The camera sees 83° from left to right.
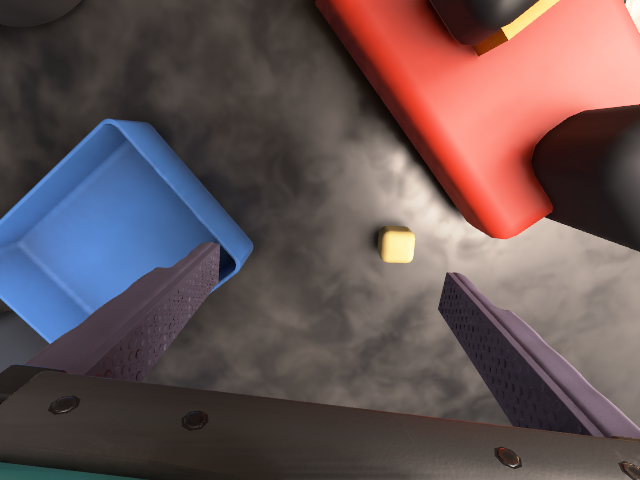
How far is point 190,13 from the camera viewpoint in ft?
0.835

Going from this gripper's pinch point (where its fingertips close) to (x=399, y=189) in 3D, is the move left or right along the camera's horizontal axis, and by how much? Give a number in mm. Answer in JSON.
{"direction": "right", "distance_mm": 57}

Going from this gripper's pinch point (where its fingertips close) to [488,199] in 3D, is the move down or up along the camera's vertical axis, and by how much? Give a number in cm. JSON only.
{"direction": "up", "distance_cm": 4.7}

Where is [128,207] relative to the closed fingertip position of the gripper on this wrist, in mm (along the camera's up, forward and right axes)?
(48, 84, -162)

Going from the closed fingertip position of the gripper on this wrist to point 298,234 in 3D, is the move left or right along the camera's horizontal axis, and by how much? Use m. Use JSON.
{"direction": "left", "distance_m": 0.024}

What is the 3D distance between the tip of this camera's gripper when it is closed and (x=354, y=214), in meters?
0.096

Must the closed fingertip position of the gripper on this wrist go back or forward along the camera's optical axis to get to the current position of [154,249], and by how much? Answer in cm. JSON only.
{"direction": "forward", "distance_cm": 9.3}

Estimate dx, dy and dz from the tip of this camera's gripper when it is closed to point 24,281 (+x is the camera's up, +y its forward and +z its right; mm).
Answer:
(-12, 78, -241)

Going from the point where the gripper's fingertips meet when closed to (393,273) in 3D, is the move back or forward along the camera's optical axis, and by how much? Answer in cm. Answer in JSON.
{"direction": "forward", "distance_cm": 9.7}

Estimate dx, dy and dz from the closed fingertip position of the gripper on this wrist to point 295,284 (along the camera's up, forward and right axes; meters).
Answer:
(-0.017, 0.102, -0.027)

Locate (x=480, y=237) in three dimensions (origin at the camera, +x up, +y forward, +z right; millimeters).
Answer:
(2, 294, 132)

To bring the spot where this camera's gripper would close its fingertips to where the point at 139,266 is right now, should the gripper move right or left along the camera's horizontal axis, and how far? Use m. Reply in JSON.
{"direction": "left", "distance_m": 0.159}

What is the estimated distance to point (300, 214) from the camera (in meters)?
0.292

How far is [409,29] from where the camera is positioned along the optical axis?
19.9 cm

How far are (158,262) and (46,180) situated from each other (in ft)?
0.322

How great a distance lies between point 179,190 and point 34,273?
0.163 m

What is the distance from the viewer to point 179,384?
0.339 meters

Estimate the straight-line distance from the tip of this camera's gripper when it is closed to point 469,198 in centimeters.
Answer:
10.4

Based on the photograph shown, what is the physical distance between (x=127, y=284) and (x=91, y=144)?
12.4cm

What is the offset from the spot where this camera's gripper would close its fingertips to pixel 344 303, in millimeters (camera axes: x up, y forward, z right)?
(-34, 106, 15)
